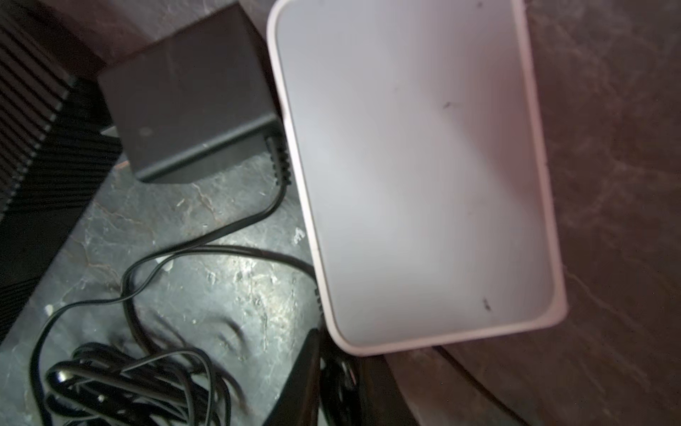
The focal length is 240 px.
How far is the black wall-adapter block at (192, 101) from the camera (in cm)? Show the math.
Physical size ≈ 5.0 cm
Edges: (118, 134), (270, 68)
Size in pixels = sqrt((270 - 118)^2 + (134 - 68)^2) = 166 px
Distance from the camera = focal length * physical size / size in pixels = 240 * 5.0 / 166 = 7.2 cm
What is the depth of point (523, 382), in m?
0.09
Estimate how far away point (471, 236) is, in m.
0.07
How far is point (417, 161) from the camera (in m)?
0.07
